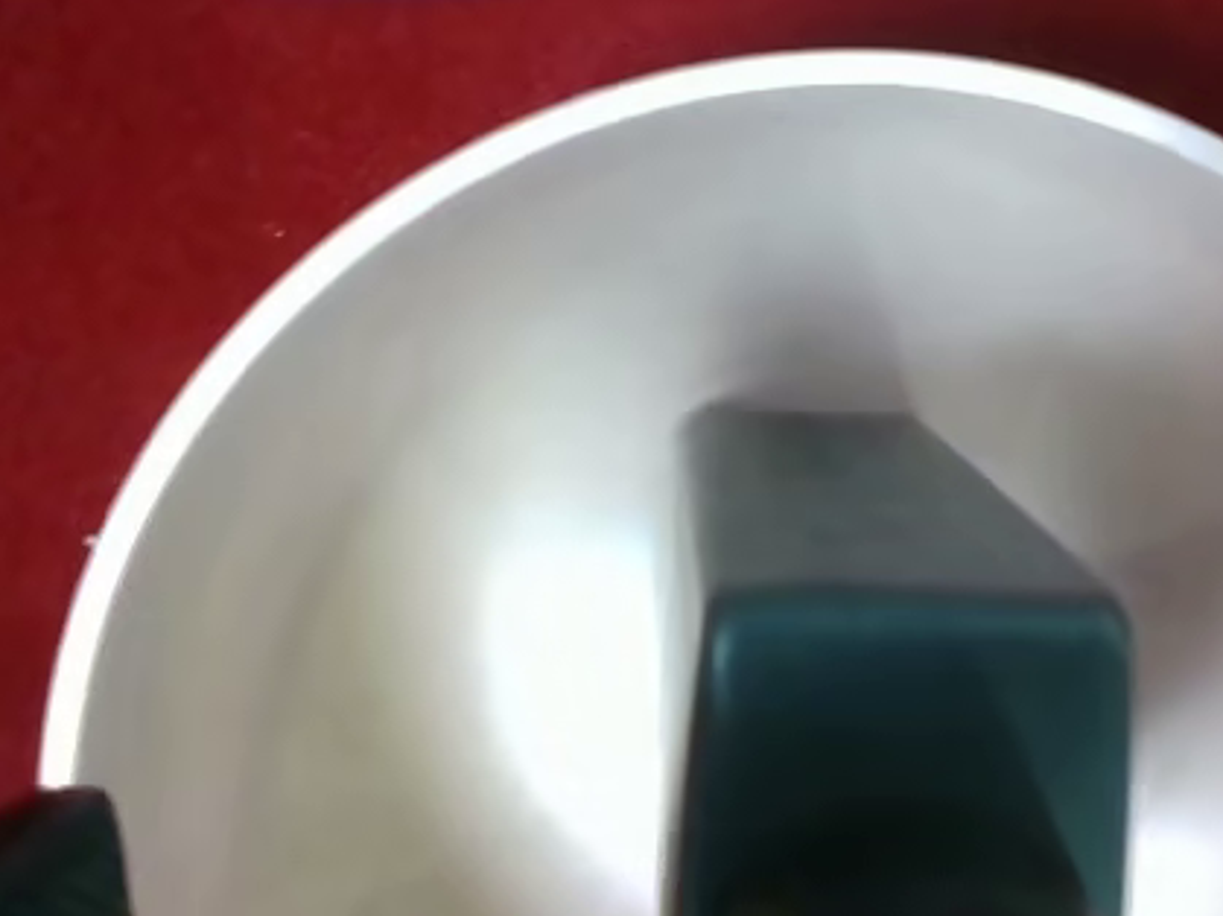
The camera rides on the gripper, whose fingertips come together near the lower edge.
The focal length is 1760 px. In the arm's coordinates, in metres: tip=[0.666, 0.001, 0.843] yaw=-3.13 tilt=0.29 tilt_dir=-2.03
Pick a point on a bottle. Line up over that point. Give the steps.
Bottle: at (894, 754)
Going straight down, the gripper lands at: (870, 898)
Offset right in the picture ≈ 0.004 m
Offset up in the picture ≈ 0.006 m
Picture right, in the arm's axes = (cos(yaw), sin(yaw)) = (cos(-3.13), sin(-3.13)) = (-1.000, -0.012)
Picture up, in the arm's axes = (-sin(yaw), cos(yaw)) = (0.012, -1.000)
Move = offset right × picture right + offset up × picture up = 0.004 × (-1.000, -0.012) + 0.006 × (0.012, -1.000) = (-0.004, -0.006) m
New position = tip + move = (0.666, 0.001) + (-0.004, -0.006) = (0.662, -0.005) m
Distance to move = √((-0.004)² + (-0.006)²) = 0.007 m
Lined up before the move (within 0.02 m)? 0.007 < 0.02, so yes
